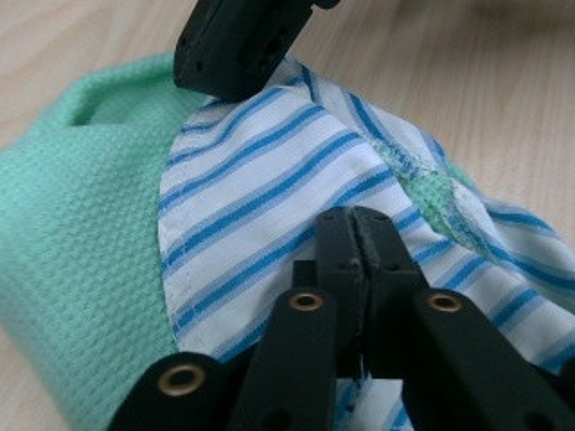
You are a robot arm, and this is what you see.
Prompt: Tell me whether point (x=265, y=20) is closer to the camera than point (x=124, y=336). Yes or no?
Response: No.

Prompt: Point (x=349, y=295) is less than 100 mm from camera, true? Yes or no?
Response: Yes.

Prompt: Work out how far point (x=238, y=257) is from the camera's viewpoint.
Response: Approximately 90 mm.

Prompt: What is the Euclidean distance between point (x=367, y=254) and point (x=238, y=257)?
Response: Approximately 31 mm.

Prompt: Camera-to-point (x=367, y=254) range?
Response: Approximately 75 mm.

